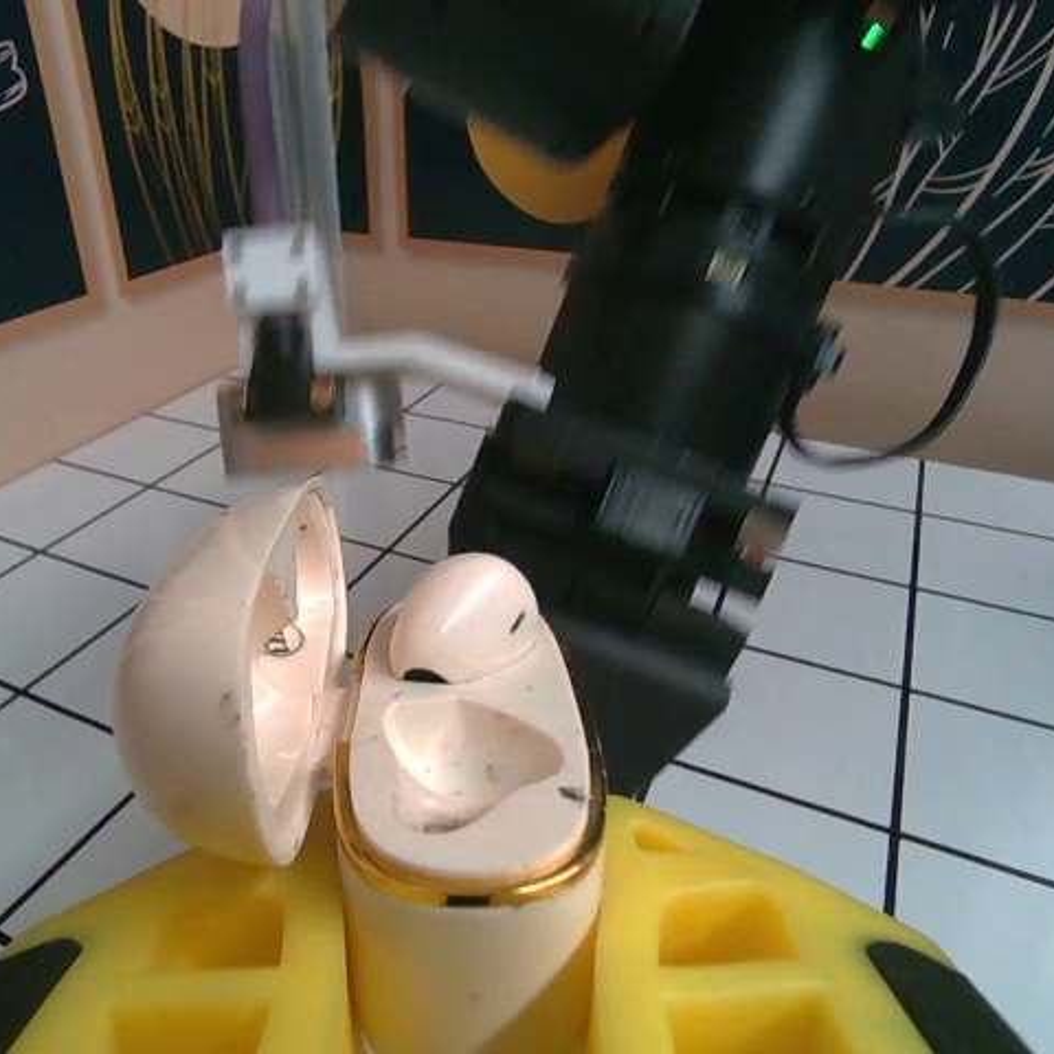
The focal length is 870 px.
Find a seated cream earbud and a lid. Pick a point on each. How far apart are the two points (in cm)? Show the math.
Seated cream earbud: at (471, 620), depth ≈ 8.6 cm
Lid: at (231, 701), depth ≈ 5.9 cm
Difference in the image plane ≈ 1.7 cm
Depth difference = 8.6 - 5.9 = 2.7 cm
Distance = √(difference in the image plane² + depth difference²) = √(1.7² + 2.7²) = 3.2 cm
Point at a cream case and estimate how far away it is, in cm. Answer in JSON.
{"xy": [455, 747], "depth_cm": 7.8}
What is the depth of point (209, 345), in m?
0.798
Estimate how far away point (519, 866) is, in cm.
6.1
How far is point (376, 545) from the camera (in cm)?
55.7
